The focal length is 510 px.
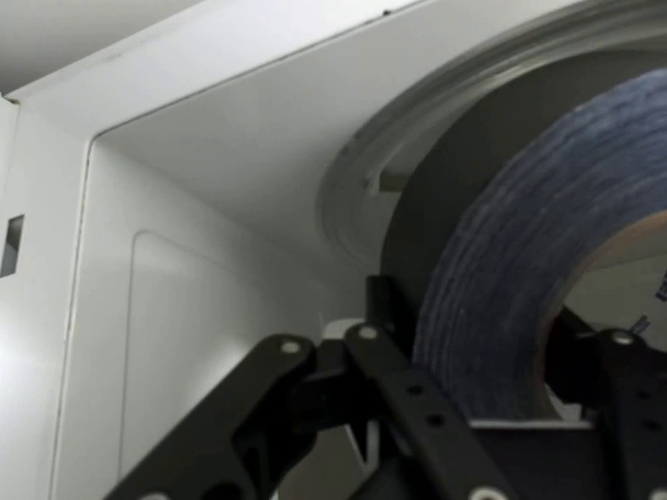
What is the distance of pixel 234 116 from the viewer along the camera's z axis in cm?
19.4

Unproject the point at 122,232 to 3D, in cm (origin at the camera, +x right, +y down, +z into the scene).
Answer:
(-8.3, -0.7, 20.7)

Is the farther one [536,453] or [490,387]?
[490,387]

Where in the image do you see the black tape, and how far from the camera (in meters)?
(504, 278), 0.123 meters

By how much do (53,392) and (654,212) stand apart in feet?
0.604

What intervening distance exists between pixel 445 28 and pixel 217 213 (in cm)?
15.0

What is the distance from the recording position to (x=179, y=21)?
18.5 centimetres

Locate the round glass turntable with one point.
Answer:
(344, 202)

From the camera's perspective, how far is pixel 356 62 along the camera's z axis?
0.573 feet

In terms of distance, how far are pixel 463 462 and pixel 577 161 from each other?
7.4cm

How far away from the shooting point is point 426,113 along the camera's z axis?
201 mm

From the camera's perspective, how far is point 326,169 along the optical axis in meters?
0.237

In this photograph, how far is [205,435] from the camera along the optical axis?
0.090 metres

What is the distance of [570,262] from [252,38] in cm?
12.3

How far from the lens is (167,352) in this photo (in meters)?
0.213

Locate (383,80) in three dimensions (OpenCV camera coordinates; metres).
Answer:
(0.019, -0.062, 0.186)

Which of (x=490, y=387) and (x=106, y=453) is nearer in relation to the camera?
(x=490, y=387)

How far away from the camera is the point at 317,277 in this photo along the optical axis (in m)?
0.348

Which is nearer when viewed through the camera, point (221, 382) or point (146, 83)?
point (221, 382)
